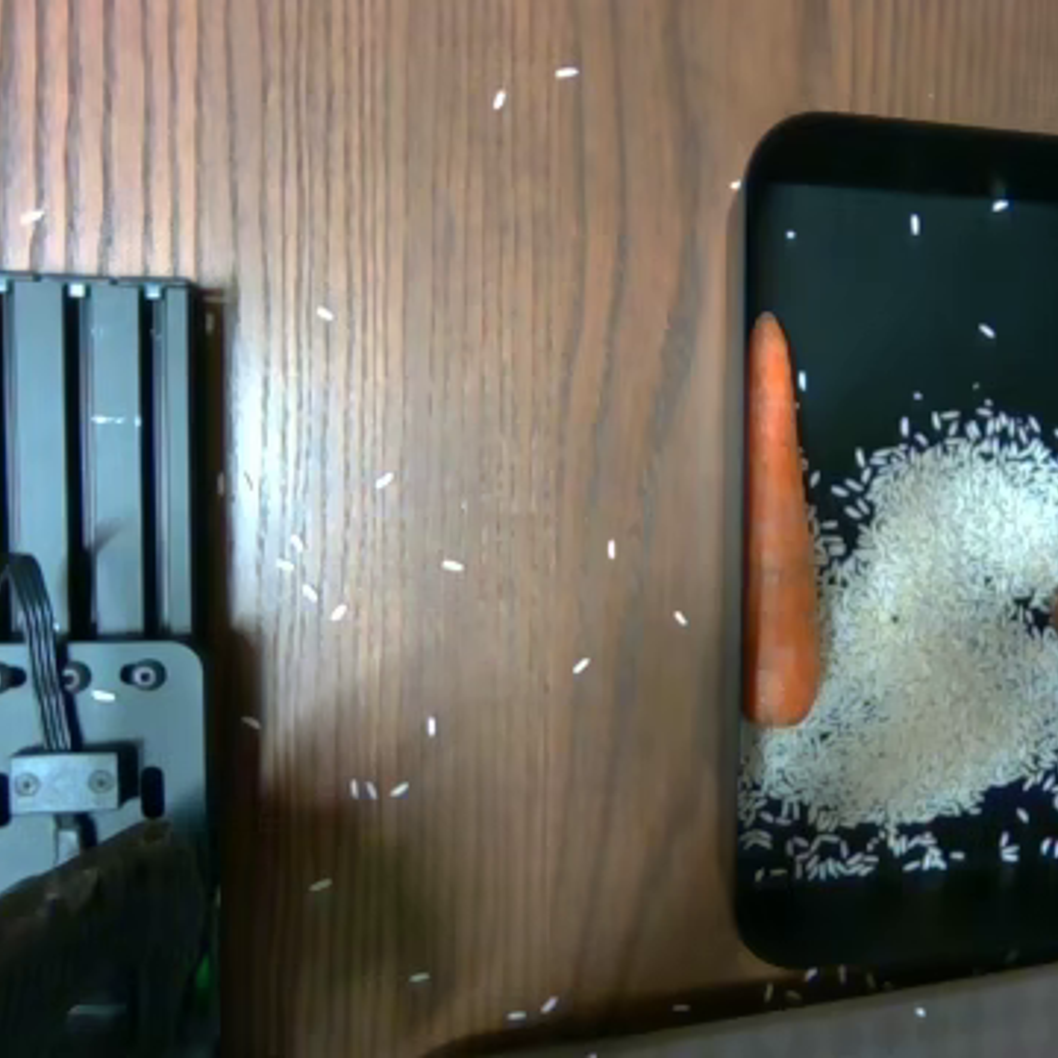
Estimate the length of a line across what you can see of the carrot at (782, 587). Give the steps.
Real size ≈ 12.6 cm
Opposite edges: (781, 724), (785, 339)
Apparent size = √((785 - 781)² + (724 - 339)²) = 385 px
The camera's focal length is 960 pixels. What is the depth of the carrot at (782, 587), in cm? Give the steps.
Distance = focal length × real size / apparent size = 960 × 12.6 / 385 = 31.4 cm
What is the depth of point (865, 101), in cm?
32.9
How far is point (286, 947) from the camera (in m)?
0.312
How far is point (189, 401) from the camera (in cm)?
27.7
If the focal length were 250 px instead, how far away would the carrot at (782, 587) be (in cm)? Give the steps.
Distance = focal length × real size / apparent size = 250 × 12.6 / 385 = 8.2 cm
